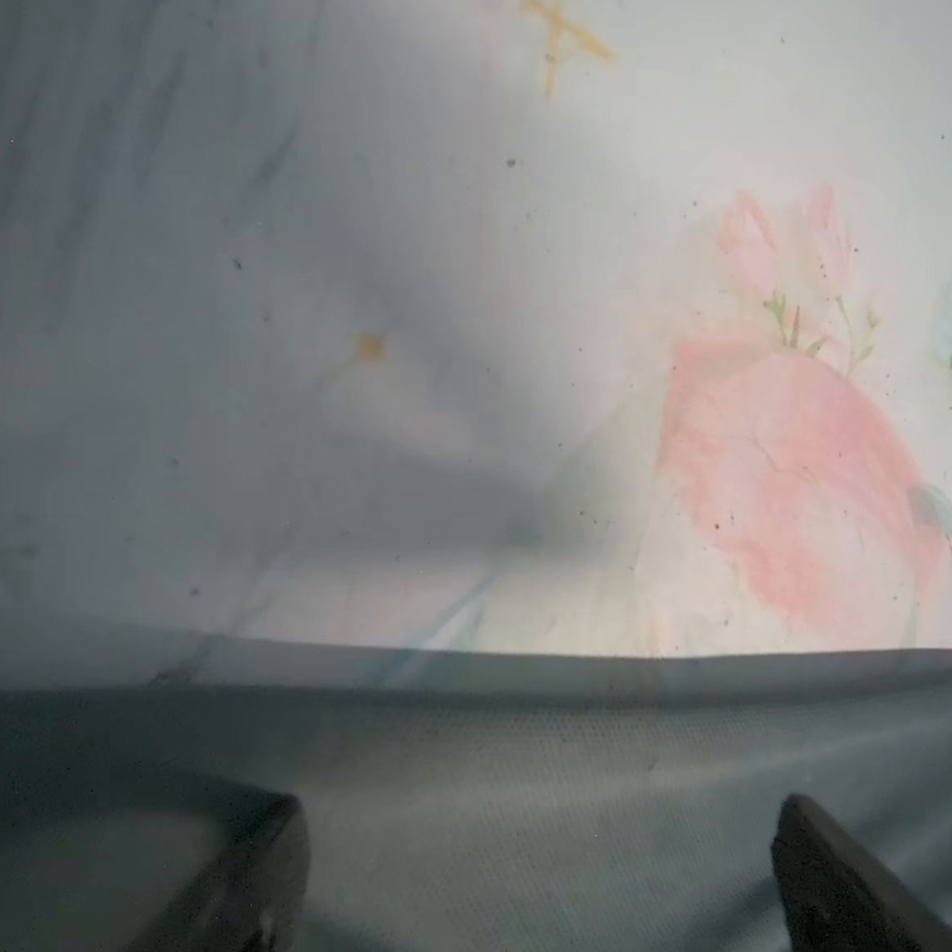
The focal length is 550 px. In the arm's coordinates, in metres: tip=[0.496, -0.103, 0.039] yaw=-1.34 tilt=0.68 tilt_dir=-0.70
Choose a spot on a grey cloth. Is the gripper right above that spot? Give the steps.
Grey cloth: at (538, 778)
Spot straight below the gripper: (458, 747)
Gap right in the picture ≈ 0.021 m
Gap up in the picture ≈ -0.013 m
Picture right, in the arm's axes = (cos(yaw), sin(yaw)) = (cos(-1.34), sin(-1.34)) = (0.229, -0.973)
Picture up, in the arm's axes = (-sin(yaw), cos(yaw)) = (0.973, 0.229)
Move = gap right * picture right + gap up * picture up = 0.021 * (0.229, -0.973) + (-0.013) * (0.973, 0.229) = (-0.008, -0.023) m
Goal = tip + move = (0.496, -0.103) + (-0.008, -0.023) = (0.488, -0.126) m
Length of the move = sqrt((-0.008)^2 + (-0.023)^2) = 0.024 m
Lined up (within 0.02 m)? 0.024 >= 0.02, so no
